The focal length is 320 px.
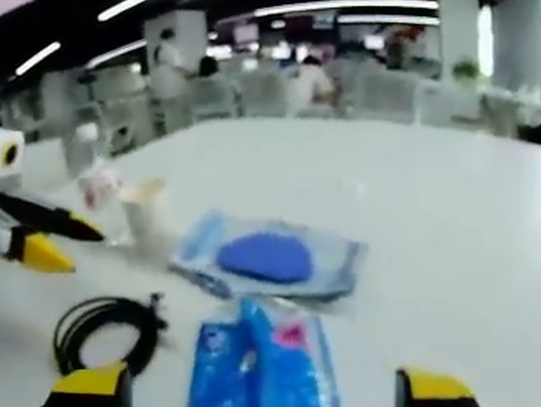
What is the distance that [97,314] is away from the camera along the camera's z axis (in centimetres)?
27.8

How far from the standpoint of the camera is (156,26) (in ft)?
15.227

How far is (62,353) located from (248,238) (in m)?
0.246

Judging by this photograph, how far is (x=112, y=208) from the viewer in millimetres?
405

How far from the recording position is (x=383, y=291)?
0.955 ft

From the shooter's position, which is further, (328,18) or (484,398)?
(328,18)

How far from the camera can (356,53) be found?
4.941 m

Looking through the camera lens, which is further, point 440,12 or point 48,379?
point 440,12

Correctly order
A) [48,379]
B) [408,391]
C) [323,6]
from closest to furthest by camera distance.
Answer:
[408,391], [48,379], [323,6]

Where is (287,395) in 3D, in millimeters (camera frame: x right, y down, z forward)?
(12, 122, 175)

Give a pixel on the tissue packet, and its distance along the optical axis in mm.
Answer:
(262, 383), 180 mm

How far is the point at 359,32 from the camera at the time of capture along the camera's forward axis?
4.804 m

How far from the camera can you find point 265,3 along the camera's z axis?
4.765 metres

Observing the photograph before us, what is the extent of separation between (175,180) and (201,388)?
50.8 centimetres

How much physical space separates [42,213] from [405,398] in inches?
13.76

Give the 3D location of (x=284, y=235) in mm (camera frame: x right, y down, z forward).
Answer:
(17, 38, 373)

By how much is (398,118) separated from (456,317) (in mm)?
2147

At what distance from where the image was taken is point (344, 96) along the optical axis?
2932 mm

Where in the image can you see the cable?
(109, 331)
